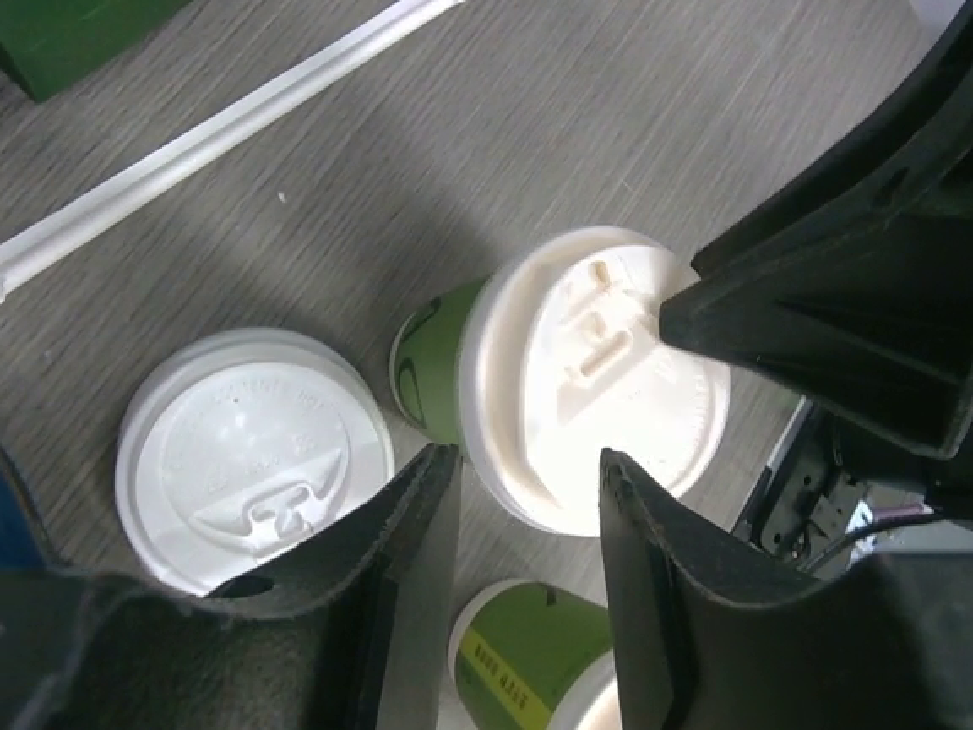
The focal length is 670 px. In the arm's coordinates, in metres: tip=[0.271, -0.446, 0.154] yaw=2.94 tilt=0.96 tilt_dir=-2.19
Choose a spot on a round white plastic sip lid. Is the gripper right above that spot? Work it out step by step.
Round white plastic sip lid: pixel (257, 438)
Where the gripper would land: (481, 447)
Offset right in the picture ≈ -0.043 m
Offset up in the picture ≈ -0.004 m
Picture right, in the arm's axes = (cos(yaw), sin(yaw)) = (cos(2.94), sin(2.94)) = (-0.980, 0.200)
Picture up, in the arm's axes = (-sin(yaw), cos(yaw)) = (-0.200, -0.980)
Move = offset right · picture right + offset up · picture up = -0.043 · (-0.980, 0.200) + (-0.004) · (-0.200, -0.980) = (0.043, -0.005) m
Goal = tip + move = (0.271, -0.446) + (0.043, -0.005) = (0.314, -0.451) m
Distance to move = √(0.043² + (-0.005)²) = 0.043 m
Lined up (within 0.02 m)? 0.043 ≥ 0.02, so no
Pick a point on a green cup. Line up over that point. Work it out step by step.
Green cup: pixel (531, 644)
Where the gripper would land: (481, 447)
Offset right in the picture ≈ 0.046 m
Offset up in the picture ≈ -0.082 m
Picture right, in the arm's axes = (cos(yaw), sin(yaw)) = (cos(2.94), sin(2.94)) = (-0.980, 0.200)
Picture up, in the arm's axes = (-sin(yaw), cos(yaw)) = (-0.200, -0.980)
Move = offset right · picture right + offset up · picture up = 0.046 · (-0.980, 0.200) + (-0.082) · (-0.200, -0.980) = (-0.029, 0.090) m
Goal = tip + move = (0.271, -0.446) + (-0.029, 0.090) = (0.242, -0.356) m
Distance to move = √((-0.029)² + 0.090²) = 0.095 m
Lined up before the move (within 0.02 m)? 0.095 ≥ 0.02, so no
